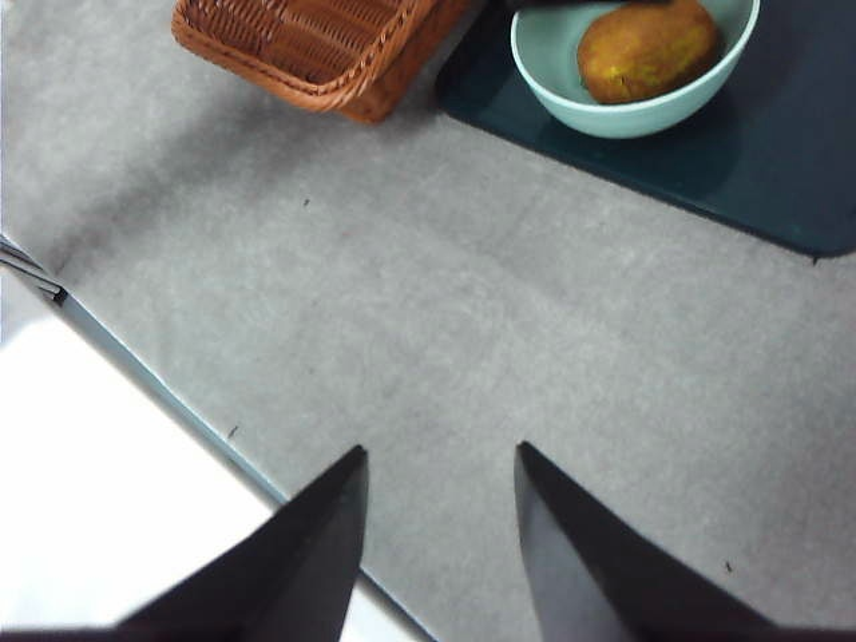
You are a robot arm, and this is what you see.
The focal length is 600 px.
Projected onto the approach axis, the distance from the fingertips to the kiwifruit at pixel <648, 52> comes to 23 cm.
The left/right gap between the gripper fingers and the bowl at pixel <563, 83> measures 7 cm to the right.
To grasp the kiwifruit at pixel <648, 52>, the jaws have to slide right.
The up/down move of the end effector in its own frame that lines it up with the bowl at pixel <563, 83> is 7 cm up.
Seen from the hand camera, aiming at the kiwifruit at pixel <648, 52> calls for a shift up.
